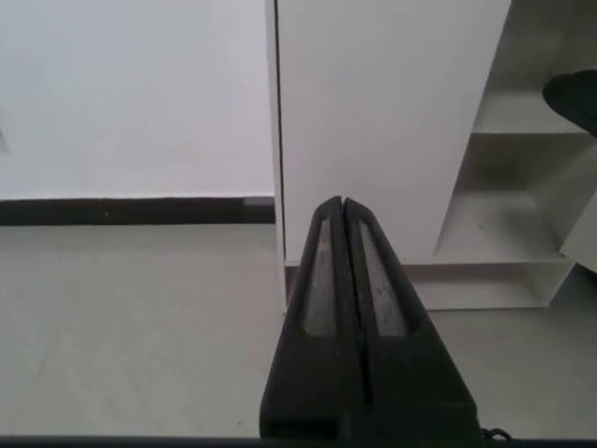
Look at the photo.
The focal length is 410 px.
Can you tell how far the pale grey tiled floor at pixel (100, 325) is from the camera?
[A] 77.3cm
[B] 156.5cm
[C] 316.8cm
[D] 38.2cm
A
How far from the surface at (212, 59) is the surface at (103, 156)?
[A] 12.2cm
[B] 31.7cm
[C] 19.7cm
B
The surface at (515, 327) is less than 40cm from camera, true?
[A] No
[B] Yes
A
